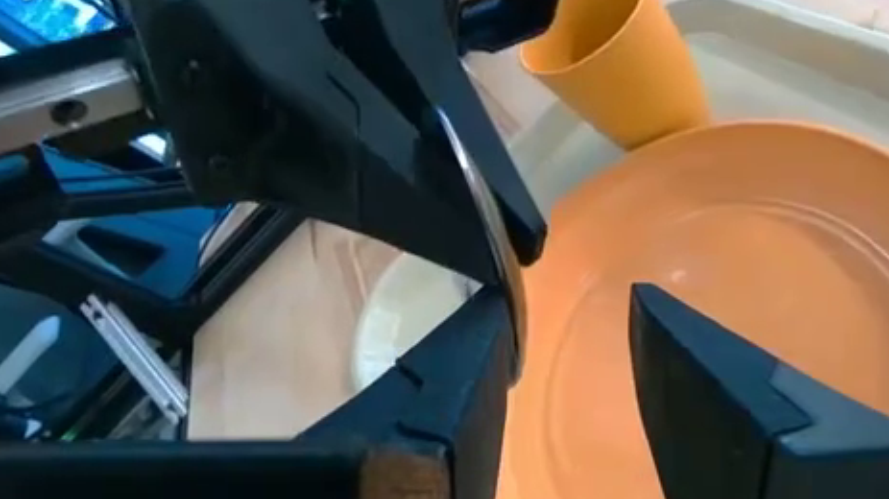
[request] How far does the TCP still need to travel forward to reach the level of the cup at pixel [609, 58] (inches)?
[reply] Along the tool axis, the cup at pixel [609, 58] sits beyond the tool tip by 8.3 inches.
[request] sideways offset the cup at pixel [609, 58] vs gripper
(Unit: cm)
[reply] Relative to the jaws, the side-to-side position of the cup at pixel [609, 58] is 3.5 centimeters to the right.
